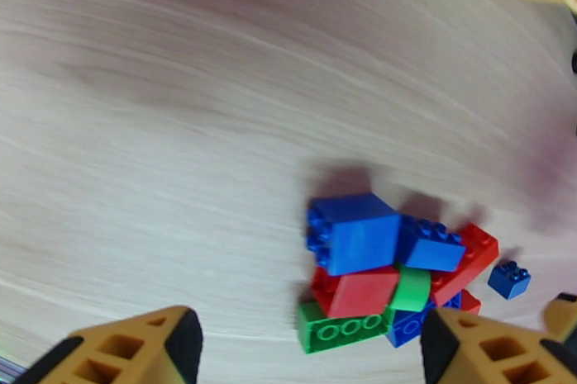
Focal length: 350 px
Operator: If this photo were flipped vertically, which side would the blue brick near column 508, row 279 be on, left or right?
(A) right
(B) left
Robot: A
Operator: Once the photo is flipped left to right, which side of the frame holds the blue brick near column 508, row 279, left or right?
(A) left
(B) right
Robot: A
